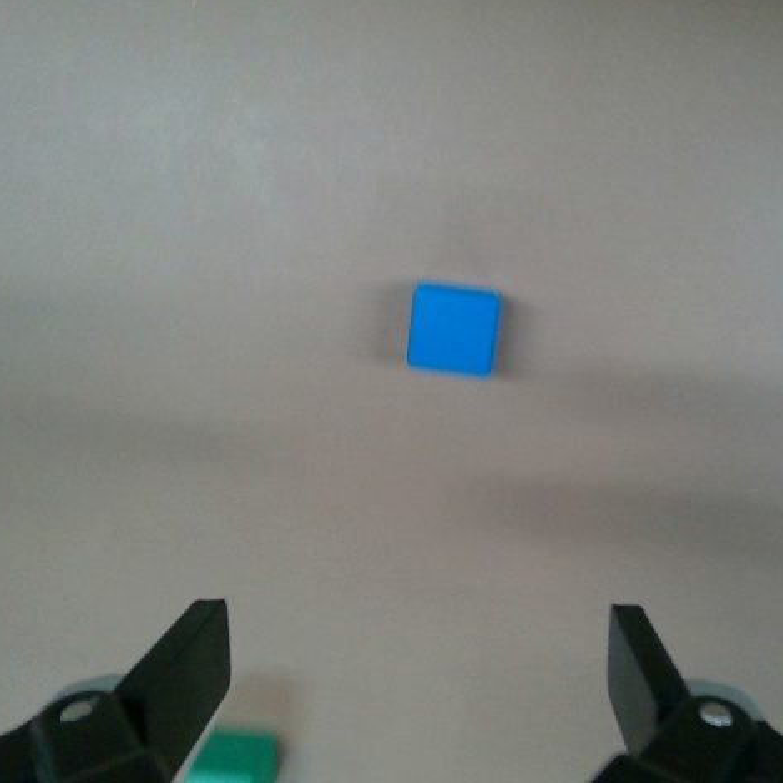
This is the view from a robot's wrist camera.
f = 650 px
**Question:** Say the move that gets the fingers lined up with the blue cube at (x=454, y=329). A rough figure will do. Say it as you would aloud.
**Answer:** right by one centimetre; up by seven centimetres

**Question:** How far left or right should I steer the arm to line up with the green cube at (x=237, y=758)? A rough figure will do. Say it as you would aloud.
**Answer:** left by sixteen centimetres

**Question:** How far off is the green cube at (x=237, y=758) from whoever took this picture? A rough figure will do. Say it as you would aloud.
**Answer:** forty-seven centimetres

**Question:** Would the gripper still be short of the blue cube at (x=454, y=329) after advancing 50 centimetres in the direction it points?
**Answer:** no

